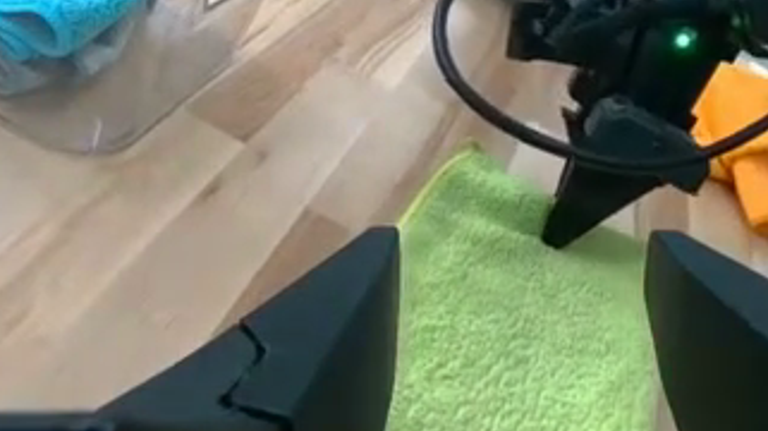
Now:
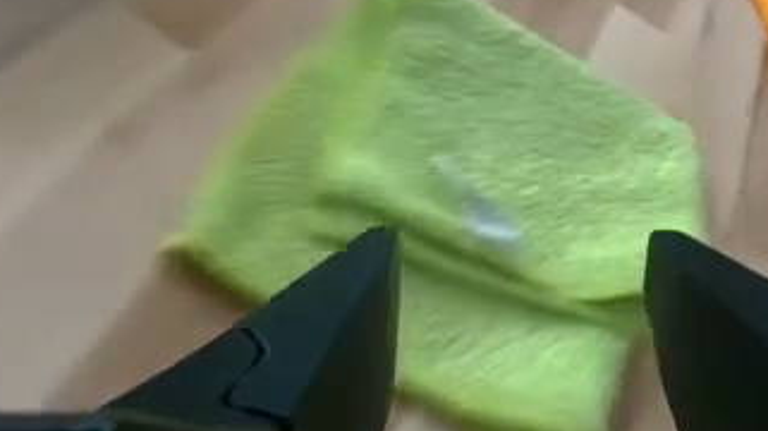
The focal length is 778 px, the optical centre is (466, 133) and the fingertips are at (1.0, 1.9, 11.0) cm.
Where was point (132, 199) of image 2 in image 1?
[223, 238]
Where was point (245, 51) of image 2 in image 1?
[277, 142]
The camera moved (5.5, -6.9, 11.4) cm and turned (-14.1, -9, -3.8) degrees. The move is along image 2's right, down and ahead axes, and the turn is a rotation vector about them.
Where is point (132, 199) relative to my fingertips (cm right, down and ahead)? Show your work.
In image 1: (223, 238)
Lens distortion: small
Without the rotation = (223, 238) rotated by (14.1, 9, 3.8) degrees = (353, 33)
Disparity in x = 353 - 132 = 221 px
Pixels from centre = 353 - 466 = -113 px
Depth = (focal length · move right - pixels from centre · move ahead) / disparity = (778 · 5.5 - (-113) · 11.4) / 221 = (4279 - (-1288.2)) / 221 = 5567.2 / 221 = 25.2 cm
Right of the camera = (x - centre x) · depth / focal length = (132 - 466) · 25.2 / 778 = -10.8 cm
Down from the camera = (y - centre y) · depth / focal length = (199 - 133) · 25.2 / 778 = 2.1 cm
Offset = (right, down, depth) - fingertips = (-10.8, 2.1, 25.2) - (1.0, 1.9, 11.0) = (-11.8, 0.2, 14.2) cm
Would closing now pinch that exact spot? no
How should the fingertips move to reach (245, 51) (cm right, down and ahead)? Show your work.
In image 1: (277, 142)
Lens distortion: small
Without the rotation = (277, 142) rotated by (14.1, 9, 3.8) degrees = (406, -60)
Disparity in x = 406 - 245 = 161 px
Pixels from centre = 406 - 466 = -60 px
Depth = (focal length · move right - pixels from centre · move ahead) / disparity = (778 · 5.5 - (-60) · 11.4) / 161 = (4279 - (-684)) / 161 = 4963 / 161 = 30.8 cm
Right of the camera = (x - centre x) · depth / focal length = (245 - 466) · 30.8 / 778 = -8.7 cm
Down from the camera = (y - centre y) · depth / focal length = (51 - 133) · 30.8 / 778 = -3.2 cm
Offset = (right, down, depth) - fingertips = (-8.7, -3.2, 30.8) - (1.0, 1.9, 11.0) = (-9.7, -5.1, 19.8) cm
Would closing now pinch that exact spot? no
